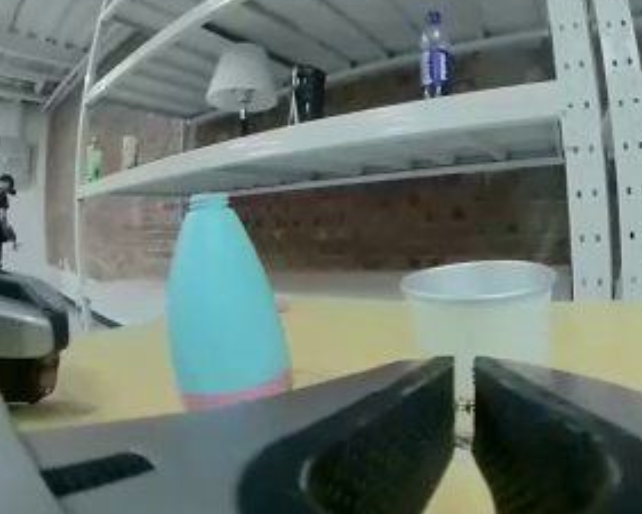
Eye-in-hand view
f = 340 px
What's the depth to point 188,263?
23.6 cm, roughly.
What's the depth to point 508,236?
98.1 cm, roughly.
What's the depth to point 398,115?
49.0 cm, roughly.
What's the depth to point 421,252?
119.6 cm, roughly.
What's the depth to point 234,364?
23.7 cm, roughly.
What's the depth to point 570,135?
33.3 cm, roughly.
